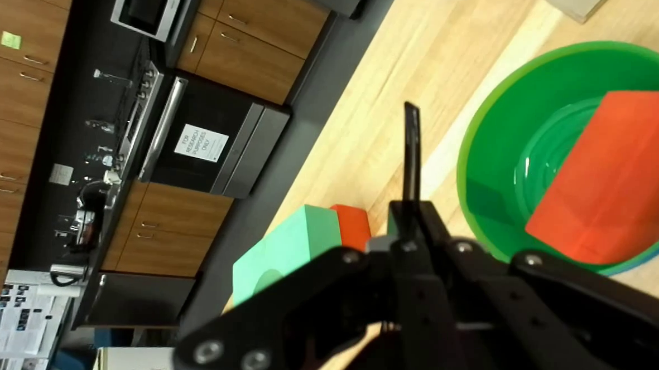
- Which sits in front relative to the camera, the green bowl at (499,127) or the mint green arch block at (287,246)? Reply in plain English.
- Comparing the green bowl at (499,127) with the mint green arch block at (287,246), the nearer to the camera is the green bowl.
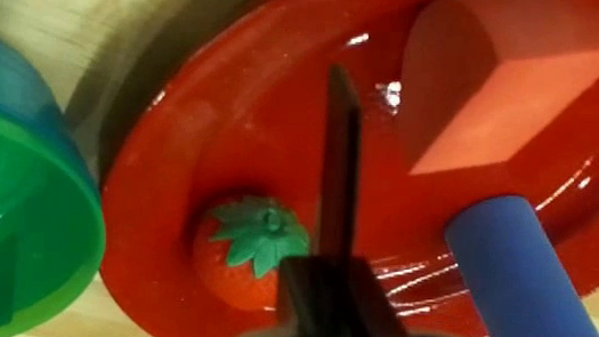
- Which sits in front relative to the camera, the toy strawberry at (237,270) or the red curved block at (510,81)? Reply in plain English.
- Comparing the toy strawberry at (237,270) with the red curved block at (510,81), the nearer to the camera is the red curved block.
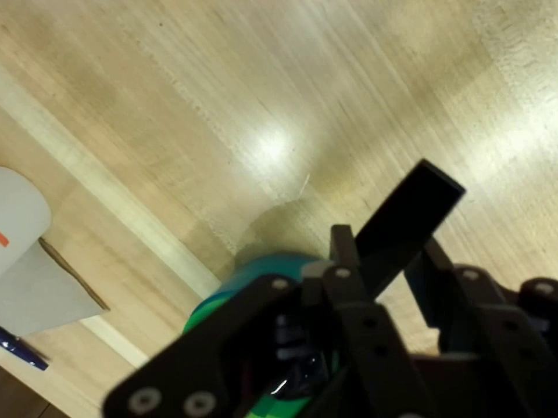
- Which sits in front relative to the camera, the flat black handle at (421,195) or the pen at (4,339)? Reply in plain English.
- Comparing the flat black handle at (421,195) with the pen at (4,339), the nearer to the camera is the flat black handle.
